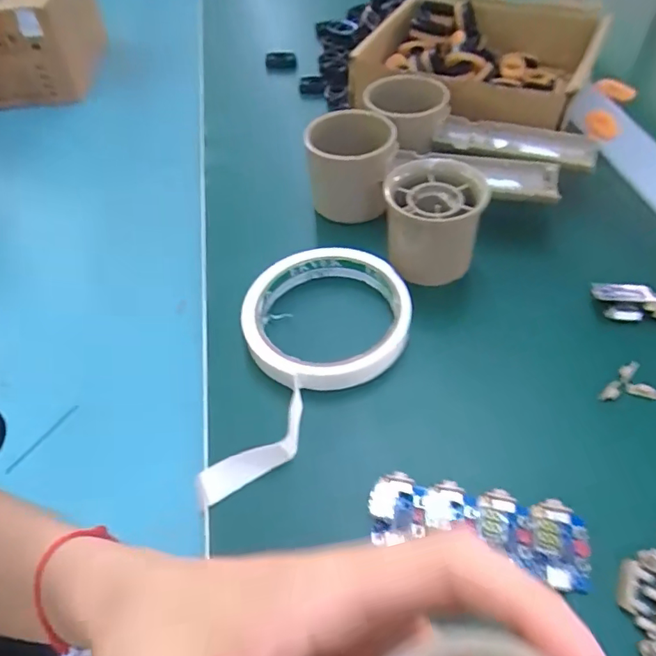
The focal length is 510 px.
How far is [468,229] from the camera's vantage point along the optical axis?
0.299 meters

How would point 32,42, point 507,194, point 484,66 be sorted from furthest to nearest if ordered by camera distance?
point 32,42 > point 484,66 > point 507,194

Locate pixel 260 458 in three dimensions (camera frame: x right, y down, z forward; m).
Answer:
(-0.031, 0.061, 0.239)

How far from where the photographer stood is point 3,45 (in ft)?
4.851

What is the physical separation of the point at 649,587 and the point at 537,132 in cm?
28.1

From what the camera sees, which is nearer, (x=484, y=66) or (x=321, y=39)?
(x=484, y=66)

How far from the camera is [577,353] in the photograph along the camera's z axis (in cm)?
29.7

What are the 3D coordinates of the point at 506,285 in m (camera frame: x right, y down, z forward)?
(0.107, -0.025, 0.306)

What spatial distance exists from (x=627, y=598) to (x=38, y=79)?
6.354 ft

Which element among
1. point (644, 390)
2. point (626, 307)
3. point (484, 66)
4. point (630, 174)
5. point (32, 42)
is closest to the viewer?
point (644, 390)

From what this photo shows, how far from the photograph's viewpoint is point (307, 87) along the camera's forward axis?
46.9 cm

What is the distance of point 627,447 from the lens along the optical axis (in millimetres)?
306

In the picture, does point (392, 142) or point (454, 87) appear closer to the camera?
point (392, 142)

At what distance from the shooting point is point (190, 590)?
0.160 m

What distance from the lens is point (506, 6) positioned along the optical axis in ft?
1.316

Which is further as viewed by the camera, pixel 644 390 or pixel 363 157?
pixel 363 157

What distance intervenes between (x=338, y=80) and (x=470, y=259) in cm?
25.1

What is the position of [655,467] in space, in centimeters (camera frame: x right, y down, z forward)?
(19.5, 8.3, 30.4)

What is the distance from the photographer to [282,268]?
305 millimetres

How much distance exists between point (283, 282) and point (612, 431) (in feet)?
0.708

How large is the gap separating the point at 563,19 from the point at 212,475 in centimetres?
43.5

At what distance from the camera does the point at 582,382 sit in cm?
30.2

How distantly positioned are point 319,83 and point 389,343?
29.4 centimetres
